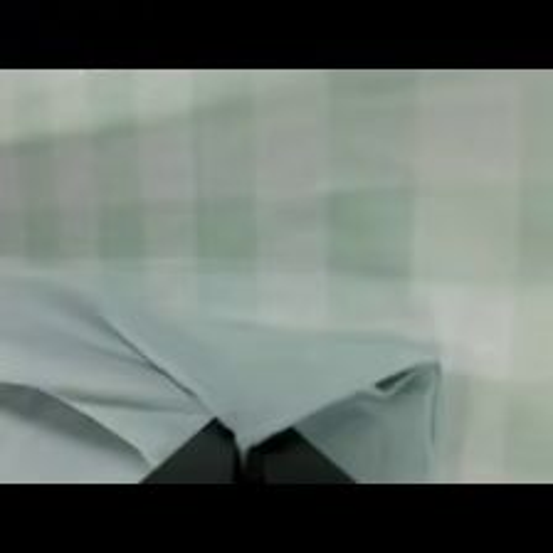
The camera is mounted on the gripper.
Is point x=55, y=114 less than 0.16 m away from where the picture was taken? Nope
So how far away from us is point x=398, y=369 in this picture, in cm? Estimated at 25.4 cm.
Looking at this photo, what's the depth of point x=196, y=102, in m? Its depth is about 0.306 m.
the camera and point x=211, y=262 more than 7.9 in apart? Yep
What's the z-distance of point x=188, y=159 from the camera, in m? 0.314 m or so.
